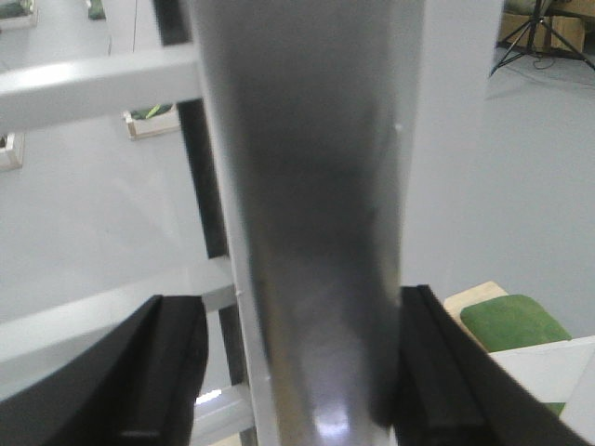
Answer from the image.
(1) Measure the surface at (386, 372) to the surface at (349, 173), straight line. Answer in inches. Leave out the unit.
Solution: 1.7
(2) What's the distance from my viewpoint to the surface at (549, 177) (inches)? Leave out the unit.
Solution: 76.3
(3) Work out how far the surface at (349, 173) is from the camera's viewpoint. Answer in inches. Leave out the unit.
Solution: 3.2
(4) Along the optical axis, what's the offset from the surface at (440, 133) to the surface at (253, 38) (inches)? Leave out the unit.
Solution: -4.0
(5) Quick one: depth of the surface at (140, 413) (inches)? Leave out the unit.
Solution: 3.1
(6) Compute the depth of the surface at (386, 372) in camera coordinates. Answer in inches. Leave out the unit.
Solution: 3.7
